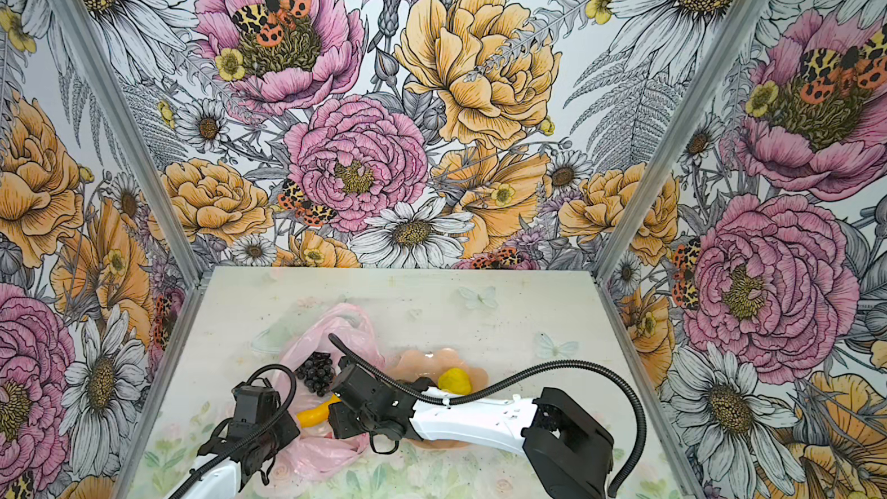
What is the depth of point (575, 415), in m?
0.520
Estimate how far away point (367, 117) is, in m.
0.934
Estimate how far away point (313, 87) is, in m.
0.890
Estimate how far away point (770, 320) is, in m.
0.747
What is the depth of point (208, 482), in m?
0.550
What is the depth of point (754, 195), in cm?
77.3
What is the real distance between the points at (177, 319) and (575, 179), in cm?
110.8
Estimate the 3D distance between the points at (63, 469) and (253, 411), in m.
0.388
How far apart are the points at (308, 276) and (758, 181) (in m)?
1.018
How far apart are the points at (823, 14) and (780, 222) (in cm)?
31.1
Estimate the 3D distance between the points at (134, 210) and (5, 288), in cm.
39.7
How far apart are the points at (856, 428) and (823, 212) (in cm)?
32.2
